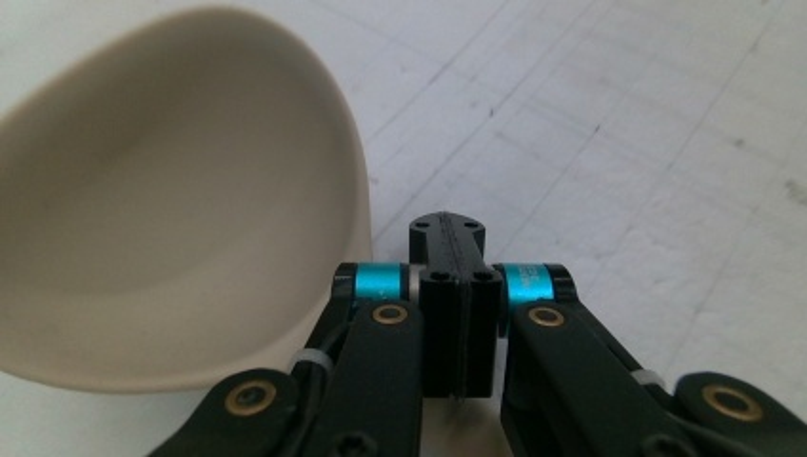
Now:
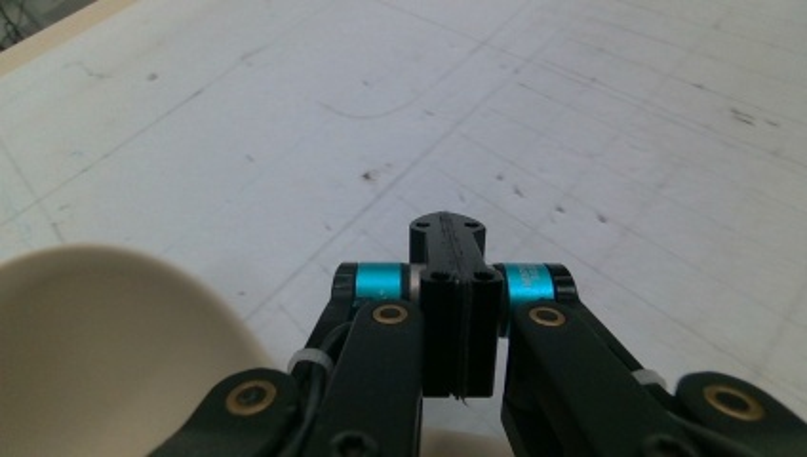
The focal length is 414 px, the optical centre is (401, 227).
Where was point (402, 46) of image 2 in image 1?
[338, 69]
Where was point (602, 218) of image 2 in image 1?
hidden
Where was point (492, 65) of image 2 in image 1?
[460, 103]
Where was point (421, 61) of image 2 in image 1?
[364, 94]
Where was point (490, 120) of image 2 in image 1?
[459, 194]
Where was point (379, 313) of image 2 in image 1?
on the gripper
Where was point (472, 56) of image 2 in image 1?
[434, 87]
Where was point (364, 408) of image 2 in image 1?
on the gripper
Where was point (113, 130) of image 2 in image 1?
out of view
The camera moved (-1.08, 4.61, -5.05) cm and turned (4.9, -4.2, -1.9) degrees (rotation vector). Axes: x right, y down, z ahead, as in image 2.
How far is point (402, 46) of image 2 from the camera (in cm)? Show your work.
Same point in image 1: (338, 69)
Lens distortion: small
Corrected for the turn = (338, 69) rotated by (-4.9, 4.2, 1.9) degrees = (375, 108)
Disparity in y = 108 − 46 = 62 px
Pixels from centre = 108 − 227 = -119 px
Depth = (focal length × move down − pixels from centre × move ahead) ÷ disparity = (414 × 4.61 − (-119) × (-5.05)) ÷ 62 = (1908.54 − 600.95) ÷ 62 = 1307.59 ÷ 62 = 21.1 cm
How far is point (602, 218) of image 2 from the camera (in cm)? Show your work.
Same point in image 1: hidden, so can't triangulate
Depth by eye ≈ 14.2 cm
